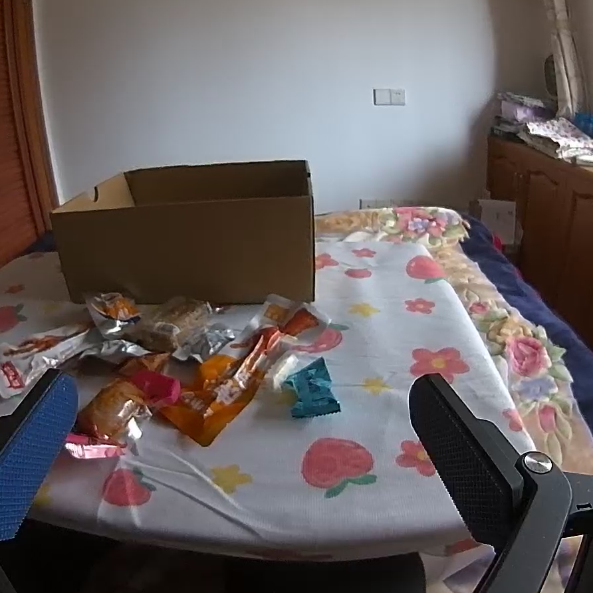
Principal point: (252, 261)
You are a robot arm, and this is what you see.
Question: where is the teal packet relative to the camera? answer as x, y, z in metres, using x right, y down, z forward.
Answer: [0.052, 0.100, 0.296]

